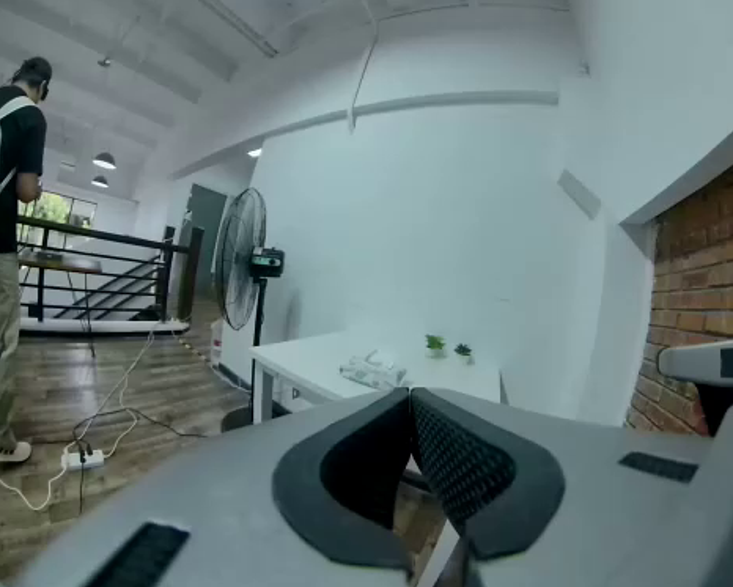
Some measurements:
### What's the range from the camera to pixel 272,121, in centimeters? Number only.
173.7

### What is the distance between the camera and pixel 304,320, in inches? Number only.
57.2

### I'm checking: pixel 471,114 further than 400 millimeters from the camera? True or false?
true

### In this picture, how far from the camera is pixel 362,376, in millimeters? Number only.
667

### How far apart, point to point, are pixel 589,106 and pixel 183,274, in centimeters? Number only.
381.2

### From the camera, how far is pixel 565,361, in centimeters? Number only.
75.6

